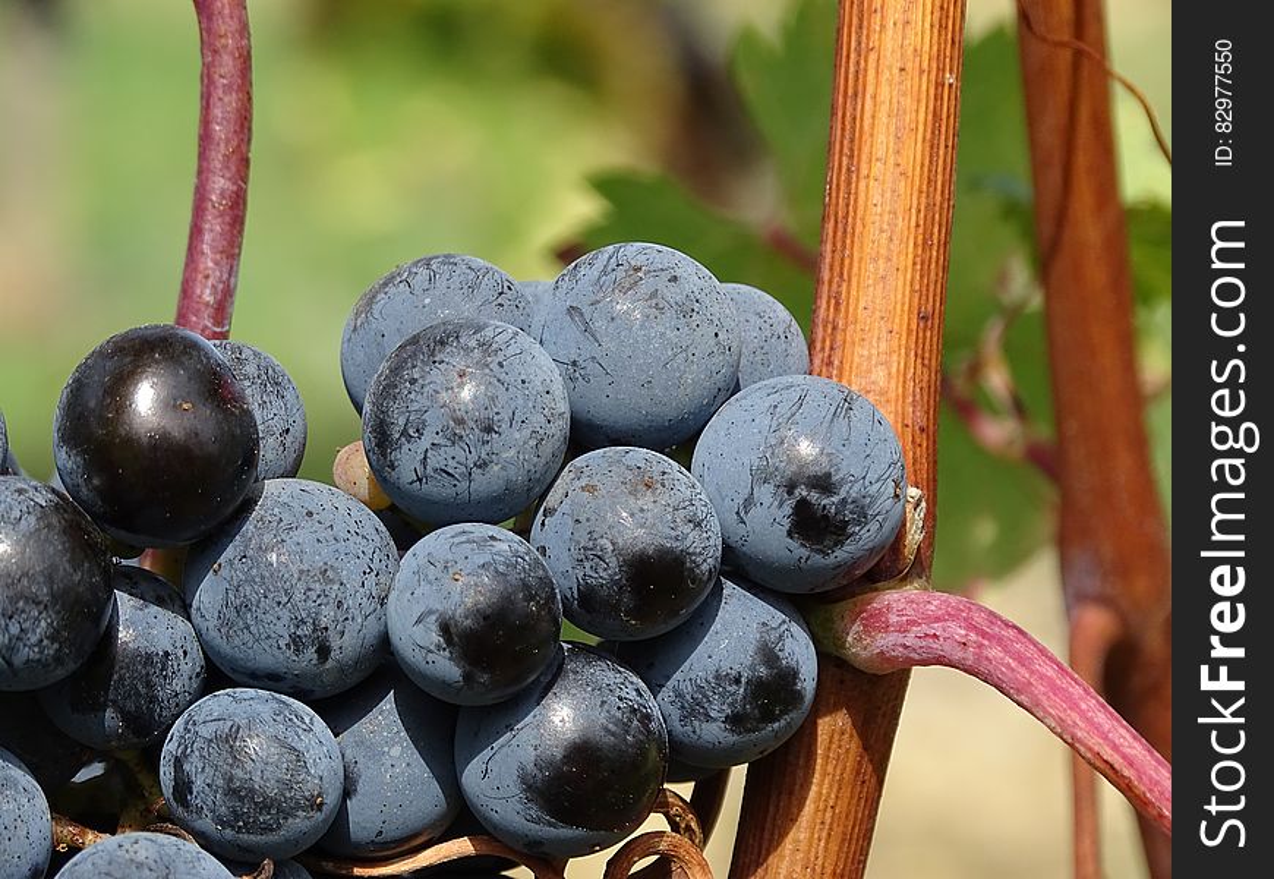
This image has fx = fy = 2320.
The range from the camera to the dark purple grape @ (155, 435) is 15.0 cm.
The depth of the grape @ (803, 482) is 16.0 cm.
